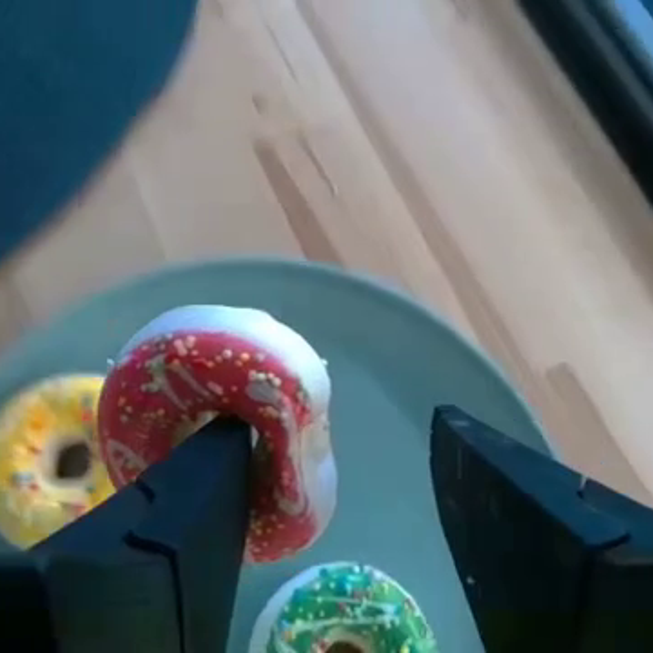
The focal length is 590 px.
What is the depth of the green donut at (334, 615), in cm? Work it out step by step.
Actual size ~ 4.3 cm
Edges: (265, 606), (418, 606)
Size in the image = 418 - 265 = 153 px
Distance from the camera = focal length * actual size / size in the image = 590 * 4.3 / 153 = 16.6 cm
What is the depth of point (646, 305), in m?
0.224
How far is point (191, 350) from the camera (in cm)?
9.7
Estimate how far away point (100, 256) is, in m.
0.198
